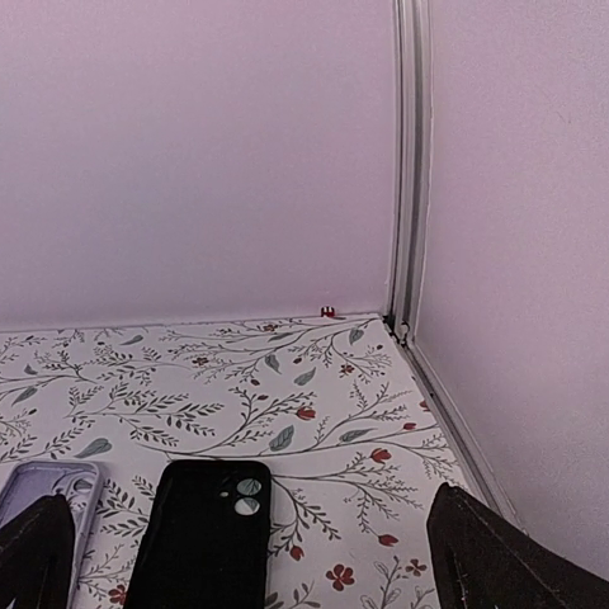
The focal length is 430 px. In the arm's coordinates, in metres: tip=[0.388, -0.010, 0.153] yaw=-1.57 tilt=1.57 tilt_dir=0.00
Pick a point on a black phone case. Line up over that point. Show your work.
Black phone case: pixel (201, 558)
Going straight down, the gripper lands: below the image
Gap right in the image ≈ -0.036 m
Gap up in the image ≈ 0.076 m
Image right, in the arm's axes = (cos(yaw), sin(yaw)) = (cos(-1.57), sin(-1.57)) = (0.001, -1.000)
Image up, in the arm's axes = (-sin(yaw), cos(yaw)) = (1.000, 0.001)
Move = gap right × image right + gap up × image up = -0.036 × (0.001, -1.000) + 0.076 × (1.000, 0.001) = (0.076, 0.036) m
New position = tip + move = (0.388, -0.010) + (0.076, 0.036) = (0.464, 0.026) m
Length of the move = √(0.076² + 0.036²) = 0.084 m
Lined up to begin with (within 0.02 m)? 0.084 ≥ 0.02, so no
